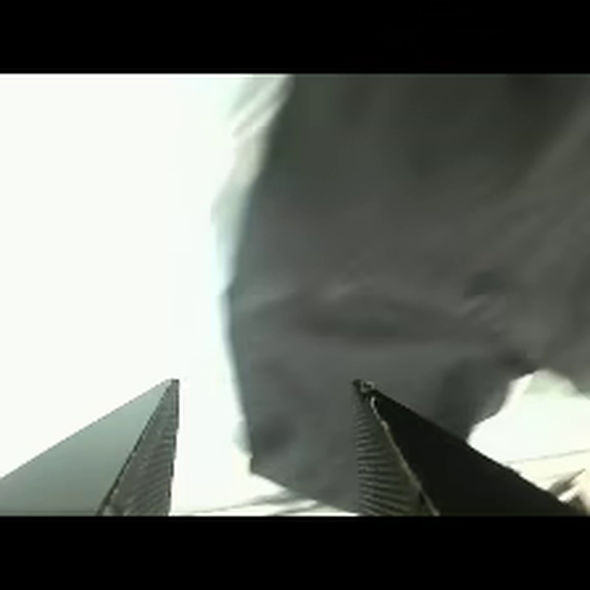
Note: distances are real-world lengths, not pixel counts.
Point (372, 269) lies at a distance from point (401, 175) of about 4.3 centimetres.
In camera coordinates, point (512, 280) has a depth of 28.9 centimetres.
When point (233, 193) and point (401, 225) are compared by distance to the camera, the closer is point (233, 193).
